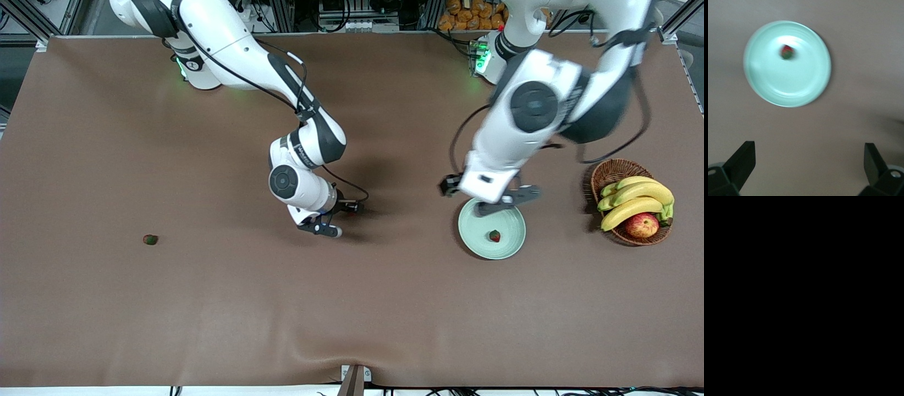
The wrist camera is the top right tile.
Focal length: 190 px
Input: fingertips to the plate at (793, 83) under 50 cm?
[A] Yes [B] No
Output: [A]
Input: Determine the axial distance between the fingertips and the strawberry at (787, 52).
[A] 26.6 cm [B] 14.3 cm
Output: [A]
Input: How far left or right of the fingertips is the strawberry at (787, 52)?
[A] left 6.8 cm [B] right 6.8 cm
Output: [A]
